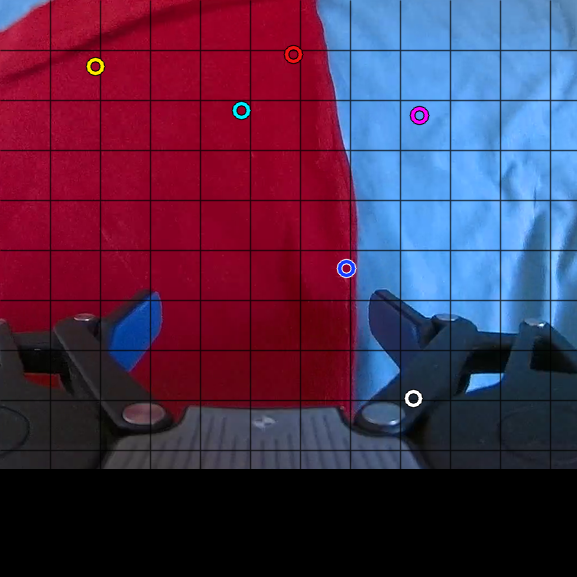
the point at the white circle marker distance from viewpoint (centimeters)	6.5
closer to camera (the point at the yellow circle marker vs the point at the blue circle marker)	point at the blue circle marker
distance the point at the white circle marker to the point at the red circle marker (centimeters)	24.6
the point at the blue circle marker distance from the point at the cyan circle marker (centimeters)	11.8
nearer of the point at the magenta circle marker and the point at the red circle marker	point at the magenta circle marker
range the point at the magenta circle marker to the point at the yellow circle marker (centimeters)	26.0
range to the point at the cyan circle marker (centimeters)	23.6
